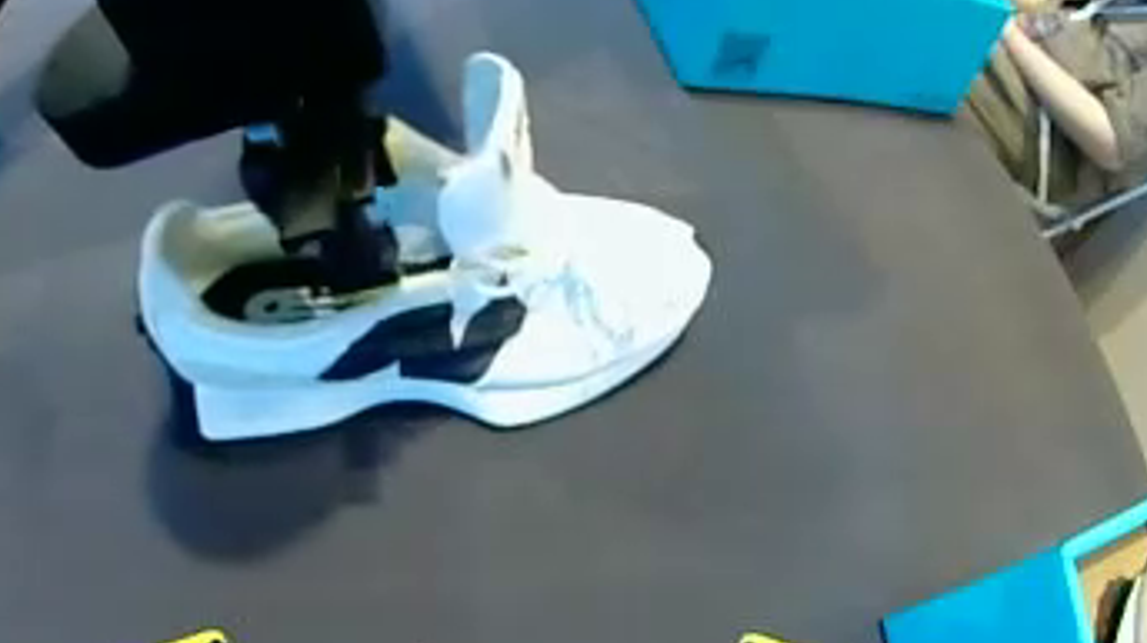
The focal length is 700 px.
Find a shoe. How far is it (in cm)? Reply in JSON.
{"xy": [551, 298], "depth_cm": 32.8}
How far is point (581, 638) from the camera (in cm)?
31.8
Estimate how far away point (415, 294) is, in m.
0.297
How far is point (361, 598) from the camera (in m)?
0.321
